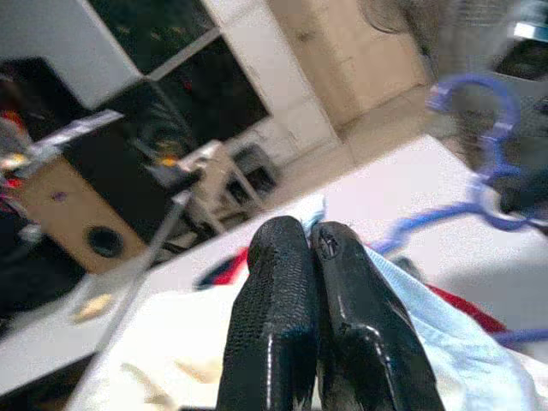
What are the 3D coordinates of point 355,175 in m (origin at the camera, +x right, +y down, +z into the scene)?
(0.167, -0.058, 0.706)

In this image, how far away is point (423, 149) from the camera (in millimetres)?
649

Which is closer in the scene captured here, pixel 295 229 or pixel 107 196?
pixel 295 229

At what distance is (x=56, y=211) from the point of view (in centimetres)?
92.8

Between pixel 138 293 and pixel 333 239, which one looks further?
pixel 138 293

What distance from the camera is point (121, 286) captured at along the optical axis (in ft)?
2.839

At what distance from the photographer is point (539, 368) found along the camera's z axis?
0.882 ft

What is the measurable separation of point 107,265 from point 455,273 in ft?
3.039

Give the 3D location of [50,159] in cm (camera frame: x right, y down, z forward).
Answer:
(-54.7, -10.9, 85.7)

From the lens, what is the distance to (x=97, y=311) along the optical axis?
0.803 metres

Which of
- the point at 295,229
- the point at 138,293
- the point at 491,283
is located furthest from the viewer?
the point at 138,293

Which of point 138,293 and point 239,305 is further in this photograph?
point 138,293

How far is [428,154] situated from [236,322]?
0.643m

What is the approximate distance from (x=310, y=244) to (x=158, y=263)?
900mm

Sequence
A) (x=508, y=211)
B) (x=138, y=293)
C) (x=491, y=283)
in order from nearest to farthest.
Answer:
1. (x=508, y=211)
2. (x=491, y=283)
3. (x=138, y=293)

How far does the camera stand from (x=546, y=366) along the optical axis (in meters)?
0.268

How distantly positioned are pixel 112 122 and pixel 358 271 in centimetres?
110.4

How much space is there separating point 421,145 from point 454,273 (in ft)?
1.134

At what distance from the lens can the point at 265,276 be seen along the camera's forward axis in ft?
0.222

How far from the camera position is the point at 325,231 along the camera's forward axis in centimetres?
8.3

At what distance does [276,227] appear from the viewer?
84 millimetres

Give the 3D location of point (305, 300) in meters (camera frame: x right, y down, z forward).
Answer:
(0.006, 0.017, 0.062)

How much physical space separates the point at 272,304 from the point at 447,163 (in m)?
0.591
